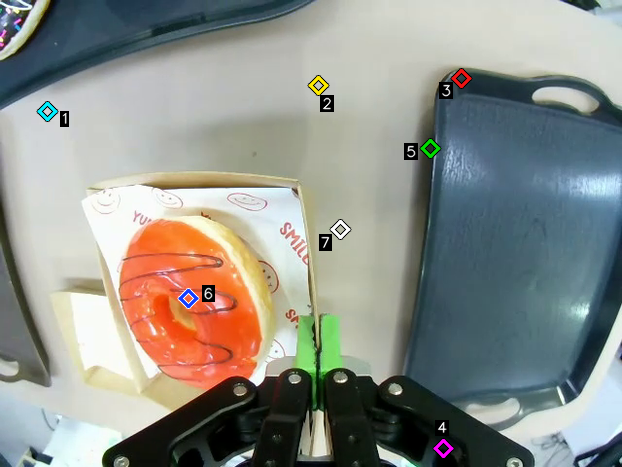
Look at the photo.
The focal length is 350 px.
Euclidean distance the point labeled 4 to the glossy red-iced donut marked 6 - 4.3 inches
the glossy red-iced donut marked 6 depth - 5.4 inches
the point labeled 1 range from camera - 10.8 inches
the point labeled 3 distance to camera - 9.7 inches
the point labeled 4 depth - 3.0 inches
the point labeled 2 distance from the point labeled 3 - 4.6 inches
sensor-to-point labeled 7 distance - 12.3 inches
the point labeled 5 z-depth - 11.0 inches
